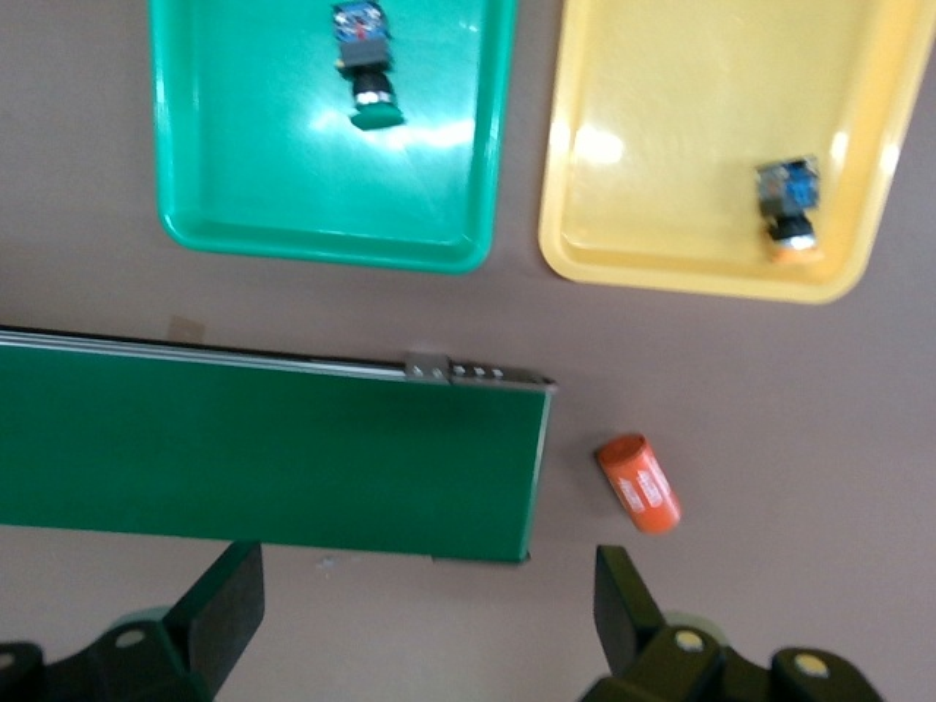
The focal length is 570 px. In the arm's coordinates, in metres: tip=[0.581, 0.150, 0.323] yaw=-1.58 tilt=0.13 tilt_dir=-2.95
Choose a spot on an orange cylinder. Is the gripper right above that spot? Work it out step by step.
Orange cylinder: pixel (629, 464)
Spot straight below the gripper: (444, 330)
Offset right in the image: about 0.155 m
Offset up in the image: about -0.111 m
Image right, in the arm's axes = (cos(yaw), sin(yaw)) = (cos(-1.58), sin(-1.58)) = (-0.009, -1.000)
Image up, in the arm's axes = (-sin(yaw), cos(yaw)) = (1.000, -0.009)
Move = offset right * image right + offset up * image up = 0.155 * (-0.009, -1.000) + (-0.111) * (1.000, -0.009) = (-0.112, -0.154) m
Target = tip + move = (0.581, 0.150) + (-0.112, -0.154) = (0.469, -0.004) m
Distance to move = sqrt((-0.112)^2 + (-0.154)^2) = 0.190 m
Lined up (within 0.02 m)? 0.190 >= 0.02, so no
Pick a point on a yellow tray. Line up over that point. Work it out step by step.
Yellow tray: pixel (683, 94)
Spot straight below the gripper: (444, 330)
Offset right in the image: about 0.187 m
Offset up in the image: about 0.185 m
Image right, in the arm's axes = (cos(yaw), sin(yaw)) = (cos(-1.58), sin(-1.58)) = (-0.009, -1.000)
Image up, in the arm's axes = (-sin(yaw), cos(yaw)) = (1.000, -0.009)
Move = offset right * image right + offset up * image up = 0.187 * (-0.009, -1.000) + 0.185 * (1.000, -0.009) = (0.183, -0.189) m
Target = tip + move = (0.581, 0.150) + (0.183, -0.189) = (0.764, -0.039) m
Distance to move = sqrt(0.183^2 + (-0.189)^2) = 0.263 m
Lined up before the move (within 0.02 m)? 0.263 >= 0.02, so no
